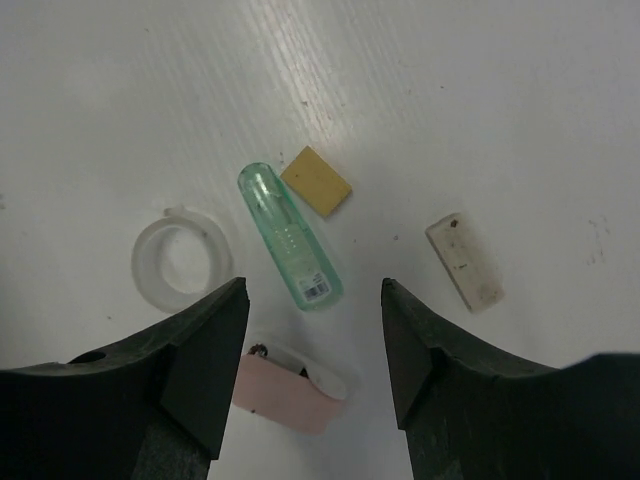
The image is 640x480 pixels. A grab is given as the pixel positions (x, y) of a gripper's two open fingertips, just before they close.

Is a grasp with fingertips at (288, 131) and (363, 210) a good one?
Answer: Yes

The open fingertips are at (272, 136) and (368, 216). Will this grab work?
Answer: Yes

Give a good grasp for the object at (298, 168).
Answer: [[298, 127], [337, 231]]

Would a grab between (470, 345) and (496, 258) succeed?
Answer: No

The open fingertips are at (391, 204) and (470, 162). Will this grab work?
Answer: No

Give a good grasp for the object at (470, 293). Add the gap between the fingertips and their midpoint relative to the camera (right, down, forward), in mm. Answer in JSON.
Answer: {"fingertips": [[429, 281], [498, 241]], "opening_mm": 44, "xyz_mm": [75, 14, 218]}

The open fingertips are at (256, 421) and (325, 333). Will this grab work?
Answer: Yes

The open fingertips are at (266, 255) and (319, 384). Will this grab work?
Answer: No

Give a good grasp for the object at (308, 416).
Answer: [[227, 342], [352, 416]]

